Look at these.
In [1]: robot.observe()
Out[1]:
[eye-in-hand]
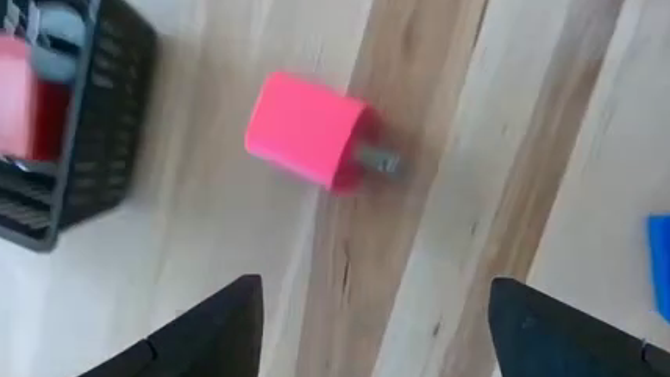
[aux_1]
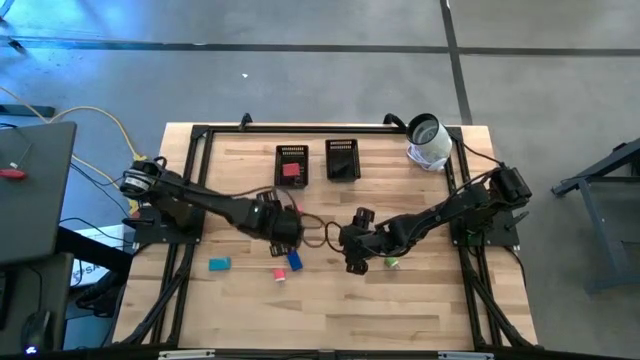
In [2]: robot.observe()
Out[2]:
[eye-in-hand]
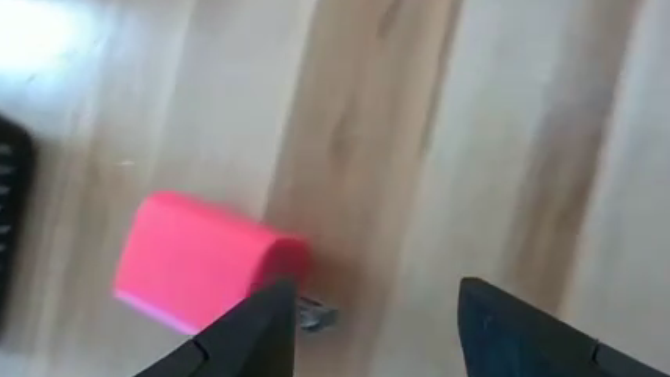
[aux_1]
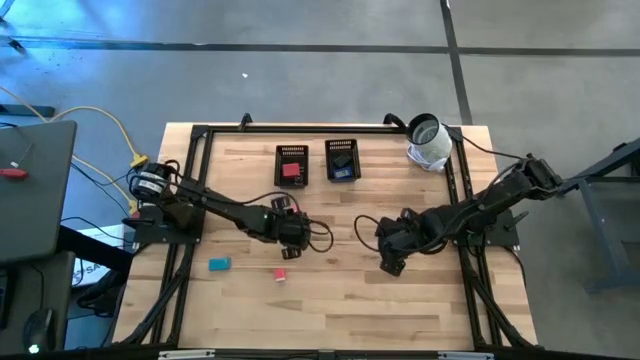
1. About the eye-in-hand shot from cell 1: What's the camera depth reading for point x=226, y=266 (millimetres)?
Roughly 230 millimeters
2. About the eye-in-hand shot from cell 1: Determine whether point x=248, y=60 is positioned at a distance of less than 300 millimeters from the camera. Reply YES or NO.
YES
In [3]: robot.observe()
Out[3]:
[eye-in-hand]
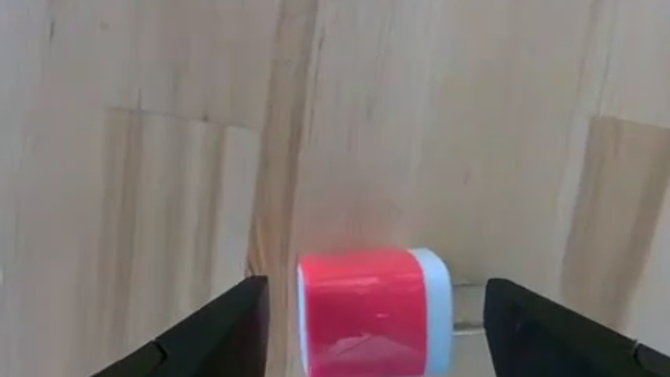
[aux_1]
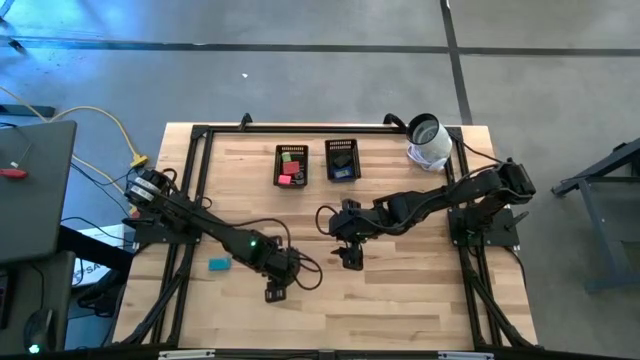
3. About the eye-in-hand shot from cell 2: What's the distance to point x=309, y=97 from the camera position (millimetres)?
Roughly 158 millimeters
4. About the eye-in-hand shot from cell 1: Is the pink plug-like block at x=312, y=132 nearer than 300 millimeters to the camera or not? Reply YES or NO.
YES
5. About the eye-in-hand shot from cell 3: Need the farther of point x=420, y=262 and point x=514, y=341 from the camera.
Point x=420, y=262
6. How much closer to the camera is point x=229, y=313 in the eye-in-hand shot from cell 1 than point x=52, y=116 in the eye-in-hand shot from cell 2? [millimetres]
103 millimeters
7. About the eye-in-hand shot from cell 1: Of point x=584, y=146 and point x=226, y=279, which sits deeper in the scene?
Point x=226, y=279
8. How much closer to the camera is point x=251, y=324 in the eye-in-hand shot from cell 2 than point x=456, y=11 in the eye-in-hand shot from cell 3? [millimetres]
63 millimeters
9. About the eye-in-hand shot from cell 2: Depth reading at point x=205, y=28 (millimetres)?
Roughly 172 millimeters
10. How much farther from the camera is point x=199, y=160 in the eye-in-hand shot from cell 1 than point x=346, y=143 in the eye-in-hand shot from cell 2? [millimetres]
82 millimeters
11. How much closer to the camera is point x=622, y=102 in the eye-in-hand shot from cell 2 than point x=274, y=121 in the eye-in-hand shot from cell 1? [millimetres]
54 millimeters
